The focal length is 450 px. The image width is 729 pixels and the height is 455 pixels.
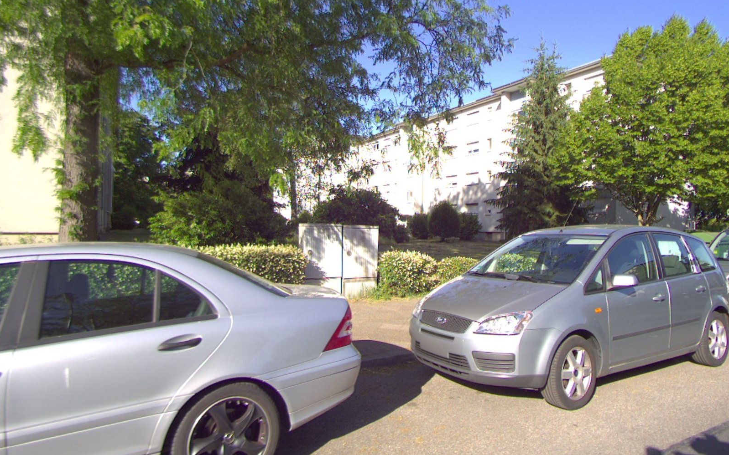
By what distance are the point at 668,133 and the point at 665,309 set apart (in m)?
16.1

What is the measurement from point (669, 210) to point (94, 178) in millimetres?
35319

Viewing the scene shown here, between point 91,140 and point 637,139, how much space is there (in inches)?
895

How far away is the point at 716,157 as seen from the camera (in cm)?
1690

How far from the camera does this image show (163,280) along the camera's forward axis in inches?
105

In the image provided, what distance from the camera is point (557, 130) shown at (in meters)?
23.1

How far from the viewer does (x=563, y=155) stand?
68.9ft

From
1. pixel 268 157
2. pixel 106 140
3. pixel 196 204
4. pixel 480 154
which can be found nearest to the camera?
pixel 268 157

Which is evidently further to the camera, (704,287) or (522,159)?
(522,159)

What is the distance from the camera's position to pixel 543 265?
5981 millimetres

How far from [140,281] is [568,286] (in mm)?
3510

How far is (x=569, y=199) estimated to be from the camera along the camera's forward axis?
1056 inches

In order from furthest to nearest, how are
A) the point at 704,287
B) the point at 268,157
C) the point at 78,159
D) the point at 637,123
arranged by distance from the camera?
the point at 637,123 → the point at 78,159 → the point at 268,157 → the point at 704,287

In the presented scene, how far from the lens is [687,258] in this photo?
524 centimetres

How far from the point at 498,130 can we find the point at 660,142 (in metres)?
18.3

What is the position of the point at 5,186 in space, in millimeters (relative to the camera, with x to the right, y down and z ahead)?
(-13820, -1518, 17684)

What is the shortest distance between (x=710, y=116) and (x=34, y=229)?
2695 centimetres

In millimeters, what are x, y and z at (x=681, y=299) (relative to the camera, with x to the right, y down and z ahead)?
(3501, 768, 4865)

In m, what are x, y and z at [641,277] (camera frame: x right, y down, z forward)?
(2.96, 0.51, 4.72)

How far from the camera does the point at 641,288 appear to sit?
4.55m

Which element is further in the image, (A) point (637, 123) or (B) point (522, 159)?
(B) point (522, 159)

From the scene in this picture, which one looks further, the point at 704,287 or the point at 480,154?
the point at 480,154

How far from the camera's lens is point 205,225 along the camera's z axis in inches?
600
